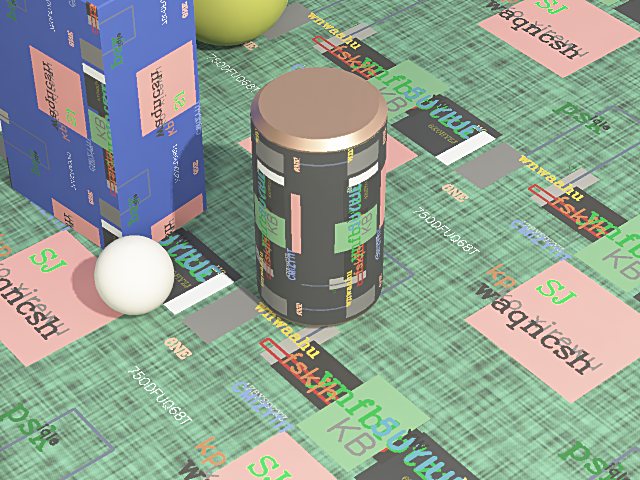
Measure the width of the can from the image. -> 0.065 m.
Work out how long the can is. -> 0.132 m.
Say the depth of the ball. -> 0.832 m.
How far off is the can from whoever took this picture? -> 0.789 m.
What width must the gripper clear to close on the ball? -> 0.040 m.
